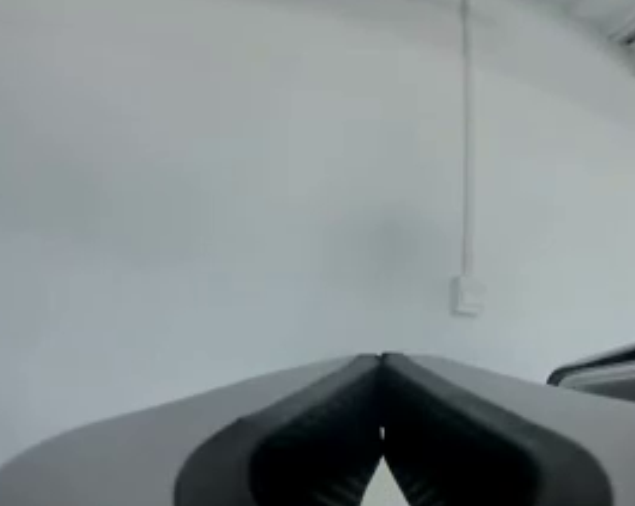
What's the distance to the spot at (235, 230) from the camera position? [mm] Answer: It's roughly 780 millimeters from the lens.
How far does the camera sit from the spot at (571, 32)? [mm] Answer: Roughly 1082 millimeters from the viewpoint.
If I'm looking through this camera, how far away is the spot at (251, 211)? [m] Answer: It's roughly 0.791 meters from the lens.
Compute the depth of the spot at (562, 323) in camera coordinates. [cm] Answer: Around 86.7 centimeters.
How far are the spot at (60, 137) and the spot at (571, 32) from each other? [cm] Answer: Estimated: 180.9 centimeters.
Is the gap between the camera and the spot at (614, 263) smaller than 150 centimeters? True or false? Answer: True
